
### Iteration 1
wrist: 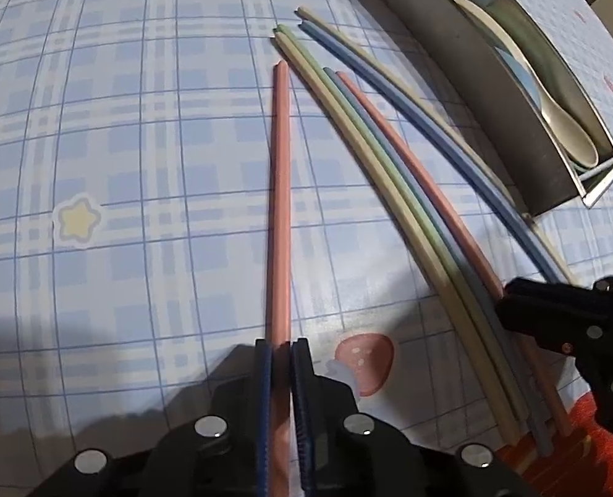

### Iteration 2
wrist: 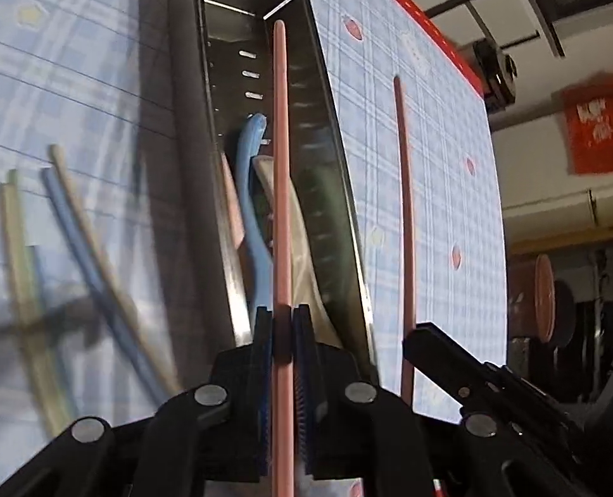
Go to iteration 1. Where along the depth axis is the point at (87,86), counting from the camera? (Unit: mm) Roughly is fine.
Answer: 134 mm.
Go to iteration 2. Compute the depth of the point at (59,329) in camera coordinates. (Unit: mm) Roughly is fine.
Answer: 143 mm.
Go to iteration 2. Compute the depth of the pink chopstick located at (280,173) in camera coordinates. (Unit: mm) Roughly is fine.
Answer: 140 mm.
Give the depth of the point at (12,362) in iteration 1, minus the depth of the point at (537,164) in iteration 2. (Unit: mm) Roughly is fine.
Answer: -1524 mm.
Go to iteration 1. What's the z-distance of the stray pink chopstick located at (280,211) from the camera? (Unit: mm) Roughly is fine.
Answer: 142 mm.
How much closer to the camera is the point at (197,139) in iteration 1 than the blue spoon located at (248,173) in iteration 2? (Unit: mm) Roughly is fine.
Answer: 72 mm.
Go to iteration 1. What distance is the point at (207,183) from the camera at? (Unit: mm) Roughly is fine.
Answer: 138 mm.
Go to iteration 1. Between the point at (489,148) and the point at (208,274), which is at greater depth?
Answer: The point at (489,148).
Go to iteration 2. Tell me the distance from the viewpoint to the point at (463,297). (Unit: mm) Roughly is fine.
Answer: 436 mm.
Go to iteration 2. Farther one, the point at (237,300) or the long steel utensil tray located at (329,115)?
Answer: The long steel utensil tray located at (329,115).
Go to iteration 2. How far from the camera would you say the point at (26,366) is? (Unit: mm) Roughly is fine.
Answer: 130 mm.
